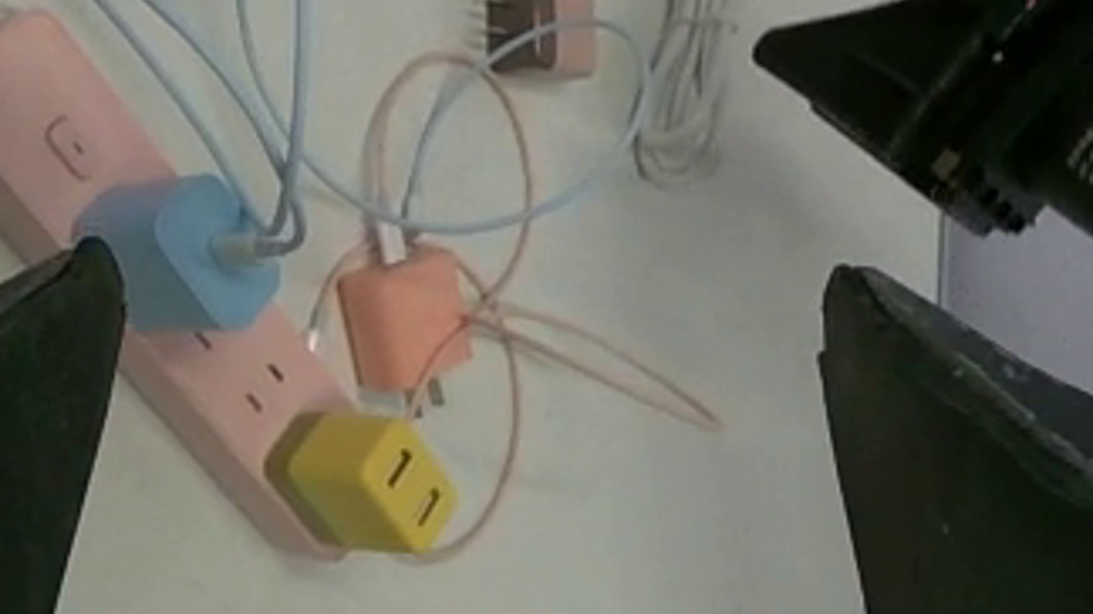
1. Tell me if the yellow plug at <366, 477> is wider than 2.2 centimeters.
yes
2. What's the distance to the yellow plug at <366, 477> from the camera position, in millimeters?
389 millimeters
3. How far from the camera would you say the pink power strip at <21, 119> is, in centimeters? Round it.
36 centimeters
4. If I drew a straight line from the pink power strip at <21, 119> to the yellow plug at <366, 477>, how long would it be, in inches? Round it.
6 inches
